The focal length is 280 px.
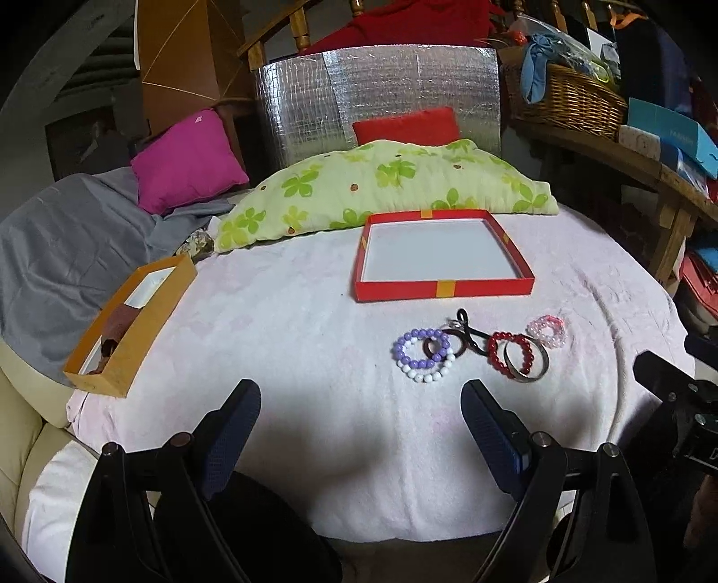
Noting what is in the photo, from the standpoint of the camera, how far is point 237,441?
82 millimetres

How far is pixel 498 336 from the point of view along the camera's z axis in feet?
0.99

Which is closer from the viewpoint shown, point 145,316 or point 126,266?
point 145,316

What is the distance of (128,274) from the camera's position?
1.765ft

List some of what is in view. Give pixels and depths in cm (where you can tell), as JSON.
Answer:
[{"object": "purple bead bracelet", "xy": [420, 348]}, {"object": "fluffy pale-pink towel", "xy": [292, 341], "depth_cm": 35.9}, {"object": "shallow square red cardboard tray", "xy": [442, 287], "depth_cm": 36.5}]

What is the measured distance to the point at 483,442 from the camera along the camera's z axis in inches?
3.35

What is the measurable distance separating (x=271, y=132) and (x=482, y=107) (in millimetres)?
902

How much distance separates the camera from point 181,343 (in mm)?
391

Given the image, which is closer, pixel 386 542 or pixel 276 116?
pixel 386 542

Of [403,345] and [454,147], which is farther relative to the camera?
[454,147]

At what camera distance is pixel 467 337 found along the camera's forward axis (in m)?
0.31

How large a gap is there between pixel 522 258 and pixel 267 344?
1.338 feet

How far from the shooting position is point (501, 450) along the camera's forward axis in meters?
0.07

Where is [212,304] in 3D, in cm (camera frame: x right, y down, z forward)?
(-26.9, -0.7, 45.9)

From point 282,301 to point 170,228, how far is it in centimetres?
50.2

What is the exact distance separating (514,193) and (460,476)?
0.62m

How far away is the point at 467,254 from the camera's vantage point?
44.9cm

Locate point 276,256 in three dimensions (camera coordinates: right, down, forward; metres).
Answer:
(-0.175, -0.110, 0.560)
